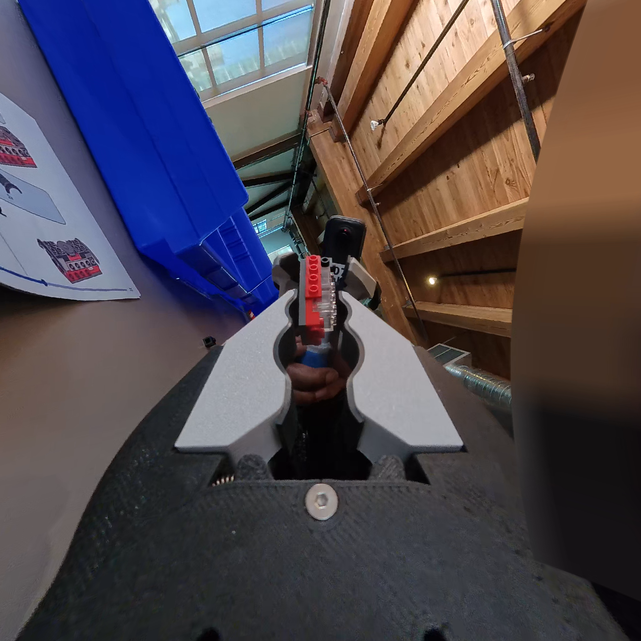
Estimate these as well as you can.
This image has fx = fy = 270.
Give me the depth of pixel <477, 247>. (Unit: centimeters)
337.5 centimeters
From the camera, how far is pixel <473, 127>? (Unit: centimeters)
268.9 centimeters
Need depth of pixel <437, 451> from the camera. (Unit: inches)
2.5 inches
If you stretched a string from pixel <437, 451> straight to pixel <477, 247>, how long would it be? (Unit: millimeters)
3954 millimeters
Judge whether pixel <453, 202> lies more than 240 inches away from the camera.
no
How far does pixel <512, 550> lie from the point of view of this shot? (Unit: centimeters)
4.5 centimeters
